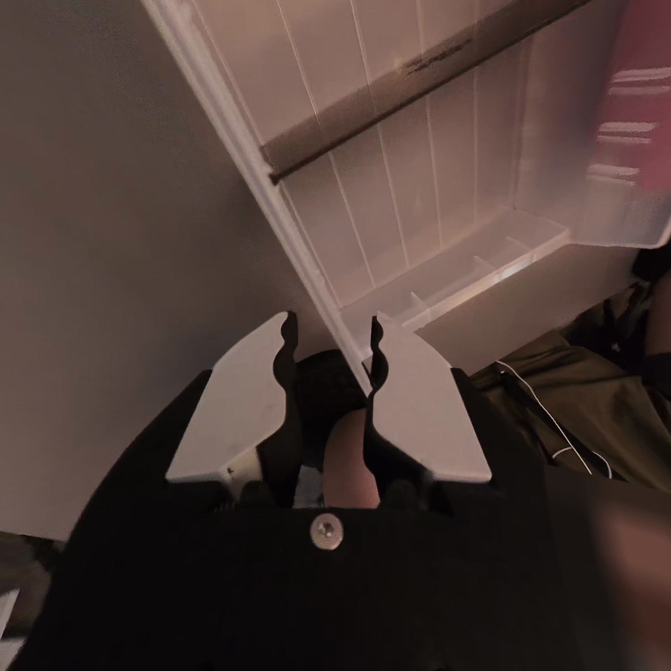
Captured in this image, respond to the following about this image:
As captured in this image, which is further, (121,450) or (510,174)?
(121,450)

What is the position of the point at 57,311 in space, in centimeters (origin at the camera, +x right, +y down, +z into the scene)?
(-16.9, -1.4, 17.1)

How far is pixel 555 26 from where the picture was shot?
17.5 centimetres

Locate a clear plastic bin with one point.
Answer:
(399, 163)

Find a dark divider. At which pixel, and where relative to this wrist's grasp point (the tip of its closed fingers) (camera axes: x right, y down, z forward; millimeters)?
(392, 105), offset (35, -129, 26)

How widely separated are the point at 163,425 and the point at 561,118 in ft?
0.944

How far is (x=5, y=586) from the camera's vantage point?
1468 mm

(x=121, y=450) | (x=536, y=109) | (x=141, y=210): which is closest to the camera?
(x=141, y=210)

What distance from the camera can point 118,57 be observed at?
0.121 meters

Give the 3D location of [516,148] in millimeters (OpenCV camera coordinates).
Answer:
(138, -143, 216)

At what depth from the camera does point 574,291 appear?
367 mm

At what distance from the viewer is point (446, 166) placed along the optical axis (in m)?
0.205

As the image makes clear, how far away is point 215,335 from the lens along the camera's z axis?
21.9cm

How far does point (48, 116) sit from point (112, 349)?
13.2cm

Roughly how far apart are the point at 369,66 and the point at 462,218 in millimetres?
131

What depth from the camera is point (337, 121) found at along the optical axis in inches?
6.48

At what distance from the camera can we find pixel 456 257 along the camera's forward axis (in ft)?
0.812

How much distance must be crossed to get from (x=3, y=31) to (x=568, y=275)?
47.2 centimetres

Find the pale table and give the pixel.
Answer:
(109, 217)

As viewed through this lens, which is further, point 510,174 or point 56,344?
point 510,174
